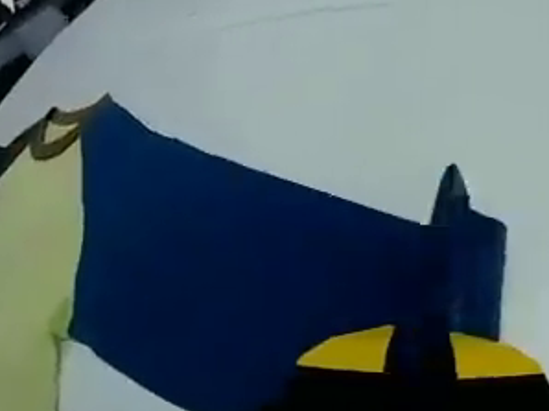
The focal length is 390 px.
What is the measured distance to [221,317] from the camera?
172 mm

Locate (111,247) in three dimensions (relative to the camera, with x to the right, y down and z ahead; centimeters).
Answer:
(-10.3, 2.8, 22.6)

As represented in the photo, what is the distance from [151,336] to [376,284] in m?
0.113

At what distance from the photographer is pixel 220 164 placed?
0.749ft

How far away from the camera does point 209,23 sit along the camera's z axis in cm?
37.7

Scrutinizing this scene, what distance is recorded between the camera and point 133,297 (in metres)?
0.198

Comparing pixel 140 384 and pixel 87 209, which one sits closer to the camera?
pixel 140 384

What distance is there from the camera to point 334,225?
176mm

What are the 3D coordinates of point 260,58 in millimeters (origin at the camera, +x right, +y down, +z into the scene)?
(-15, -113, 292)

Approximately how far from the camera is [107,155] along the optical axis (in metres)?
0.285

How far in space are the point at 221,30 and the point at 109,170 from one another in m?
0.178

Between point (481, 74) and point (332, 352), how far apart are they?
18.7 centimetres

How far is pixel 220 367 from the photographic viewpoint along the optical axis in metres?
0.158

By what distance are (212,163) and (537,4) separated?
267 millimetres

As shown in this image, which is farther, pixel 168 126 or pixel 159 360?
pixel 168 126

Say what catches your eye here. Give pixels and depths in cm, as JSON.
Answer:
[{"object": "blue sleeve", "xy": [244, 266], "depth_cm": 18.3}]

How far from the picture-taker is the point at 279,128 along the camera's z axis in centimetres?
23.3

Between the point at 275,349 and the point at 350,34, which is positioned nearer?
the point at 275,349
